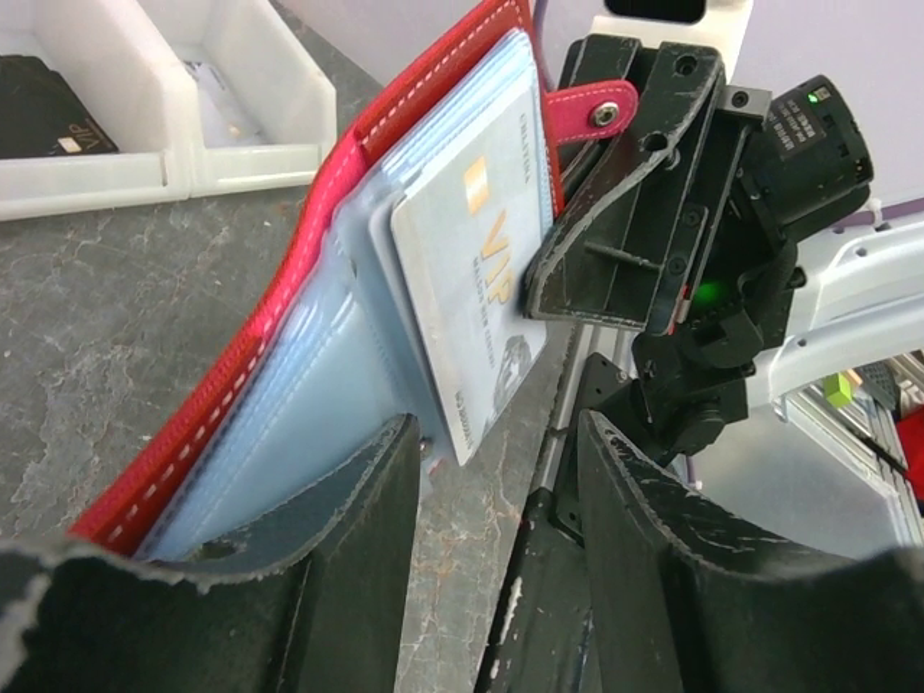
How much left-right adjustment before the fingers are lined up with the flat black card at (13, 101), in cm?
Left 28.8 cm.

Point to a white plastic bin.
(71, 181)

